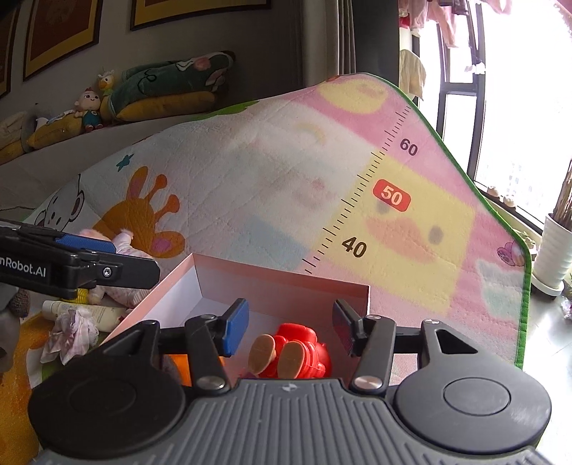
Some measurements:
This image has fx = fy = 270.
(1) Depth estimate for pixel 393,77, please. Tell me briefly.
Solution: Maybe 800 mm.
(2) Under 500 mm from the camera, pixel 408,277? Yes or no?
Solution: yes
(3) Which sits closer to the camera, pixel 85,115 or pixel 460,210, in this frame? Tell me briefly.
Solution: Pixel 460,210 is closer to the camera.
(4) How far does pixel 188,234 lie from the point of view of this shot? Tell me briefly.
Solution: Somewhere near 372 mm.
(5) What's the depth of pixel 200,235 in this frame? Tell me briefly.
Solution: I'd say 370 mm.
